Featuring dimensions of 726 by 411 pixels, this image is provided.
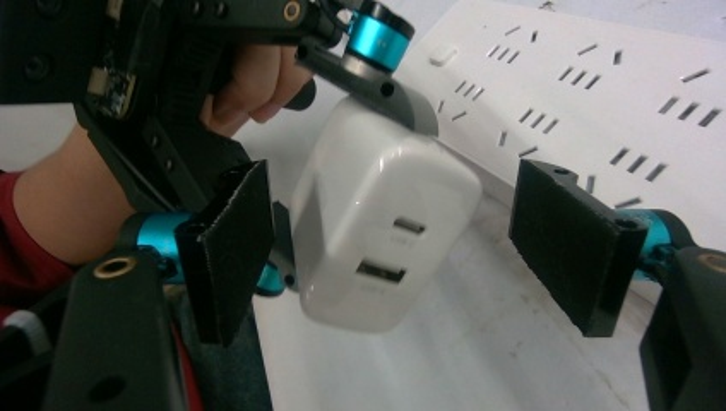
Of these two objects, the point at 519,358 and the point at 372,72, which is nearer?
the point at 372,72

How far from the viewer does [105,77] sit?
0.417 ft

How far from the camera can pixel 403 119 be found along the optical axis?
0.343 feet

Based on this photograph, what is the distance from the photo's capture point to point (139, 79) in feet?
0.41

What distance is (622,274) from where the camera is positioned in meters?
0.07

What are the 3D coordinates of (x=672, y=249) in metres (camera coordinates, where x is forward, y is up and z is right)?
(0.077, -0.009, 0.065)

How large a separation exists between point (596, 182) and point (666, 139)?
0.03 m

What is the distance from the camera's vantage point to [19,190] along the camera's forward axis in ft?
0.95

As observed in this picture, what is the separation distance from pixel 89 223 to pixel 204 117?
0.644 feet

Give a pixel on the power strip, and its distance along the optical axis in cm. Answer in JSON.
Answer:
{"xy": [598, 77], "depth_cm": 15.2}

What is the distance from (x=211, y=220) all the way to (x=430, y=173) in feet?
0.18

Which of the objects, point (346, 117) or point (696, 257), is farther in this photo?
point (346, 117)

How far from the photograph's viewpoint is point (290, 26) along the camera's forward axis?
11.2cm

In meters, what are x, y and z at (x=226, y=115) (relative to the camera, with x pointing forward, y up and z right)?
(0.168, 0.041, -0.061)

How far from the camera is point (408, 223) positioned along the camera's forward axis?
0.10m

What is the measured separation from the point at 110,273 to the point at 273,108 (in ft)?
0.42

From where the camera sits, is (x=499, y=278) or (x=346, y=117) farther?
(x=499, y=278)

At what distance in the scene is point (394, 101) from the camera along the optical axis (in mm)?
105
